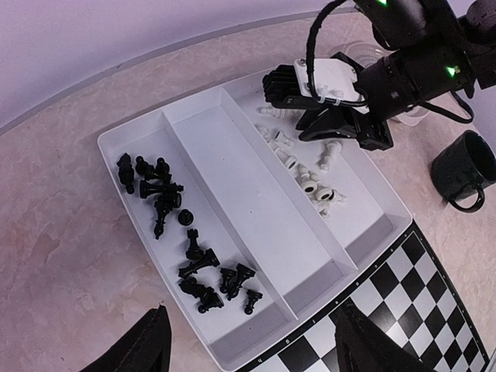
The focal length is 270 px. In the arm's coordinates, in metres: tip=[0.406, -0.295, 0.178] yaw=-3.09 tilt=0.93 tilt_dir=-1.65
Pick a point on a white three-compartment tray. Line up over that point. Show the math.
White three-compartment tray: at (256, 216)
Spot straight below the gripper: (222, 316)
Error right in the image ≈ 0.035 m
Error up in the image ≈ 0.104 m
Image right, in the arm's axes = (cos(yaw), sin(yaw)) = (cos(-3.09), sin(-3.09)) = (-0.999, -0.052)
Image up, in the arm's axes = (-sin(yaw), cos(yaw)) = (0.052, -0.999)
Move = error right * image right + error up * image up = 0.035 * (-0.999, -0.052) + 0.104 * (0.052, -0.999) = (-0.030, -0.106) m
Target = tip + move = (0.406, -0.295) + (-0.030, -0.106) = (0.376, -0.401) m
Distance to move = sqrt((-0.030)^2 + (-0.106)^2) = 0.110 m
Already lined up (within 0.02 m)? 0.110 >= 0.02, so no
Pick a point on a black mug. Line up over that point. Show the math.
Black mug: at (463, 170)
Spot straight below the gripper: (222, 316)
Error right in the image ≈ 0.321 m
Error up in the image ≈ 0.154 m
Image right, in the arm's axes = (cos(yaw), sin(yaw)) = (cos(-3.09), sin(-3.09)) = (-0.999, -0.052)
Image up, in the arm's axes = (-sin(yaw), cos(yaw)) = (0.052, -0.999)
Move = error right * image right + error up * image up = 0.321 * (-0.999, -0.052) + 0.154 * (0.052, -0.999) = (-0.313, -0.171) m
Target = tip + move = (0.406, -0.295) + (-0.313, -0.171) = (0.093, -0.466) m
Distance to move = sqrt((-0.313)^2 + (-0.171)^2) = 0.357 m
Already lined up (within 0.02 m)? 0.357 >= 0.02, so no
